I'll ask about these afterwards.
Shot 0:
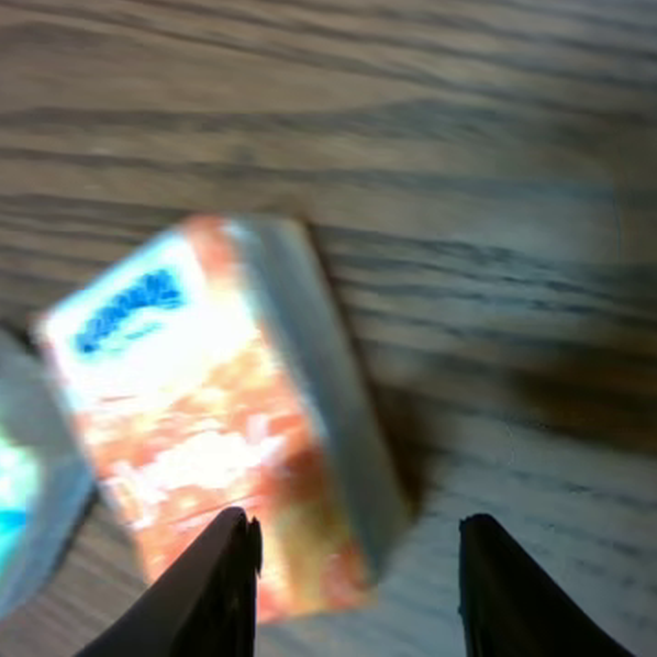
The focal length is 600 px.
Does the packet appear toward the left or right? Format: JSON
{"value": "left"}
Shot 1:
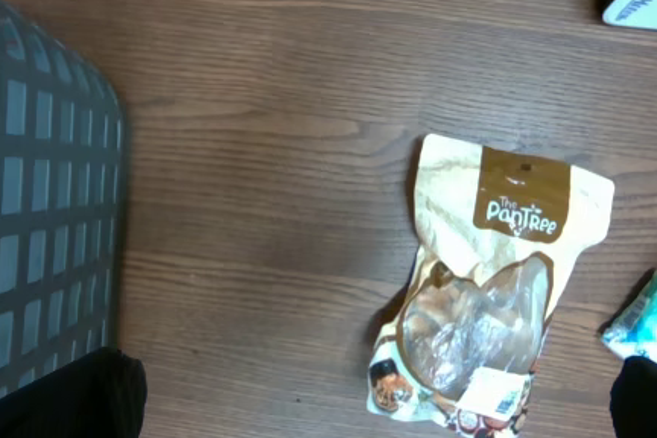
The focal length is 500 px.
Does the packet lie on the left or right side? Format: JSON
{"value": "right"}
